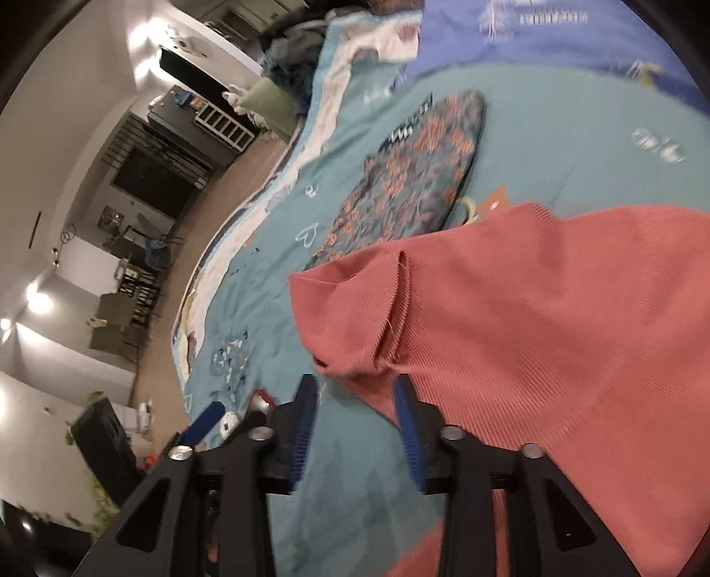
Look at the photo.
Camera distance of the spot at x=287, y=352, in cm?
35.8cm
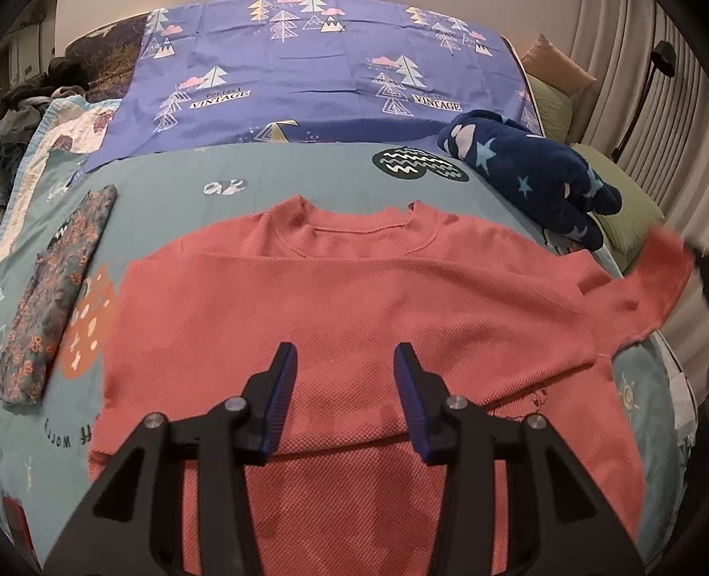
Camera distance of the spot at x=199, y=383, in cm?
12.7cm
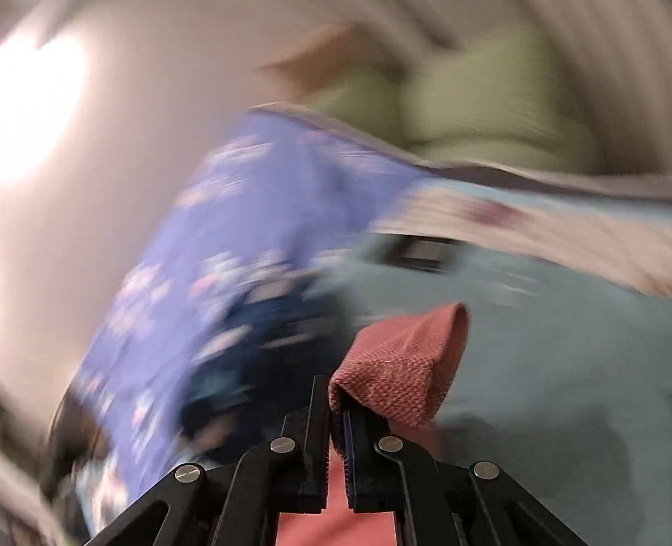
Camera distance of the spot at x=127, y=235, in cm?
108.7cm
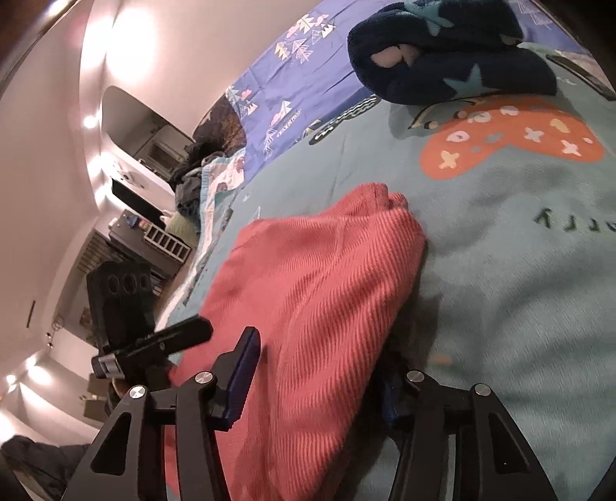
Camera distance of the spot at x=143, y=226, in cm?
347.6cm
